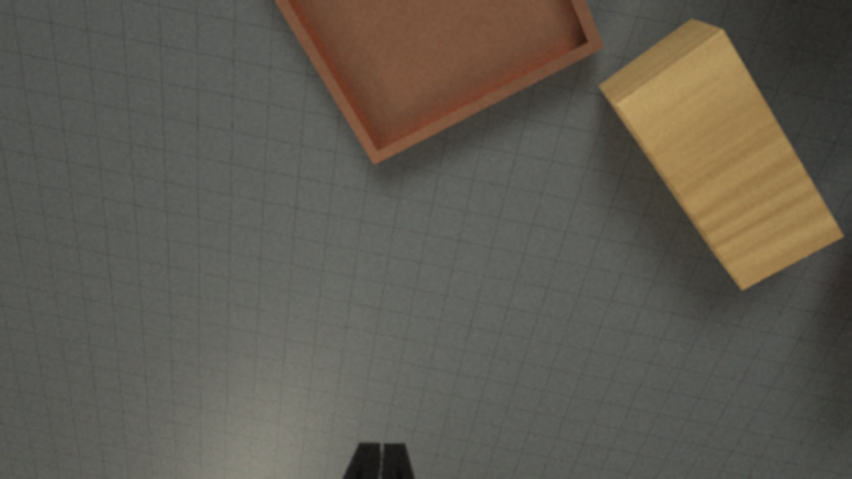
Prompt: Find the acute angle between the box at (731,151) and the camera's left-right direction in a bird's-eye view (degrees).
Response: About 50°

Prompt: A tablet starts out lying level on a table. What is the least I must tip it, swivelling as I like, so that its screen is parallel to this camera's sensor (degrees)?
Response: About 27°

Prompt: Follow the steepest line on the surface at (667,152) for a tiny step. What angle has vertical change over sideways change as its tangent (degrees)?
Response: About 0°

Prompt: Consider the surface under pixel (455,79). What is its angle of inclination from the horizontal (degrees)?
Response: About 0°

